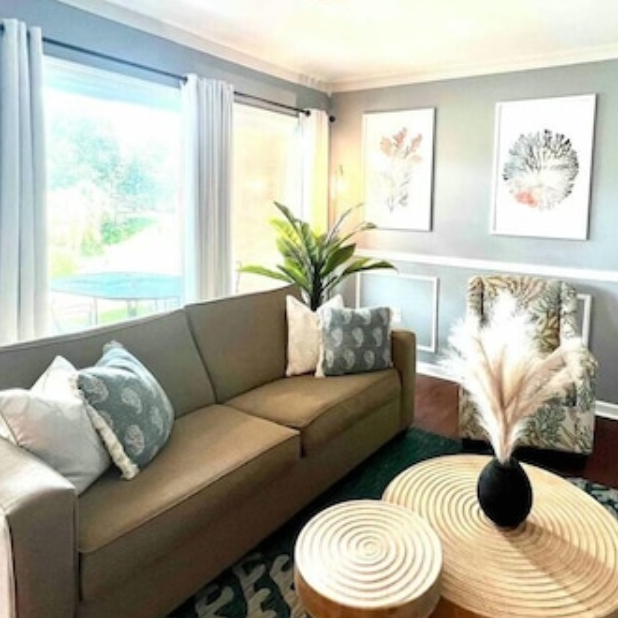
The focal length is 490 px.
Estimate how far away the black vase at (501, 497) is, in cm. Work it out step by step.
Edges: (511, 458), (511, 529)
True span ≈ 21.1 cm
Span in the image = 529 − 458 = 71 px
Depth = focal length × true span ÷ span in the image = 490 × 21.1 ÷ 71 = 145.6 cm
